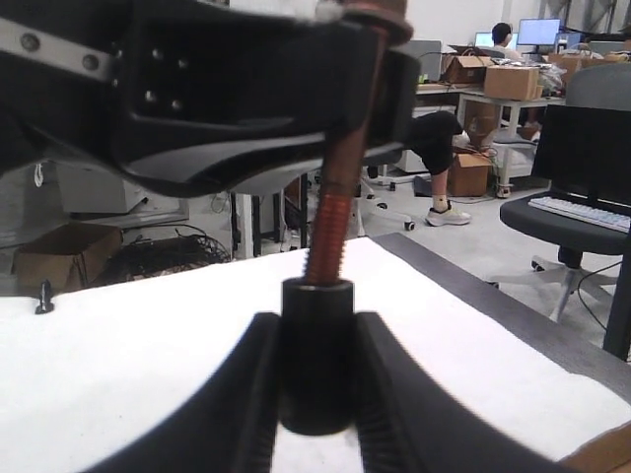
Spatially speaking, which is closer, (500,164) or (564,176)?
(564,176)

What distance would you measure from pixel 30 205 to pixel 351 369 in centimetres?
319.8

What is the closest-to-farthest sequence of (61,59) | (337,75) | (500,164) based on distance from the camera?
1. (337,75)
2. (61,59)
3. (500,164)

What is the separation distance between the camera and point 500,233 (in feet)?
8.515

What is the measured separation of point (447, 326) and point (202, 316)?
31.3 centimetres

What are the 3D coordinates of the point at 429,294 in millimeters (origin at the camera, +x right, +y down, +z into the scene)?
(158, 111, 688)

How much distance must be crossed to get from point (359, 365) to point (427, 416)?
3.1 cm

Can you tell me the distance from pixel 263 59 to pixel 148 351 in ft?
1.698

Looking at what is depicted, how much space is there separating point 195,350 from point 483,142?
3.012 metres

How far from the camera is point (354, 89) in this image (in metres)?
0.104

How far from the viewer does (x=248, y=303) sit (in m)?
0.666

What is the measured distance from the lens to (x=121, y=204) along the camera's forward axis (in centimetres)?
274.8

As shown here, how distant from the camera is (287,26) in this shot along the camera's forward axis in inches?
4.52

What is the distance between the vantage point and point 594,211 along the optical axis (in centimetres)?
174.1

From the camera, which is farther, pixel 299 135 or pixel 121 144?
pixel 121 144

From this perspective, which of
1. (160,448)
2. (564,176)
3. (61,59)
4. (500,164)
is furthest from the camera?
(500,164)

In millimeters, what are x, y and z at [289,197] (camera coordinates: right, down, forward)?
(-150, -98, 2600)

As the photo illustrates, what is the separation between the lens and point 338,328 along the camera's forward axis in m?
0.109

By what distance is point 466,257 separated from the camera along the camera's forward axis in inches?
91.28

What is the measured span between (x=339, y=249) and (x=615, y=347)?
1.367 m

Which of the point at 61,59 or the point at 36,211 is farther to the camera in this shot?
the point at 36,211

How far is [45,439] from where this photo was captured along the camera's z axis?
43.9 centimetres

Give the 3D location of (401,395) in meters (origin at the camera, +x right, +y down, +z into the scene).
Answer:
(0.014, 0.030, 0.081)
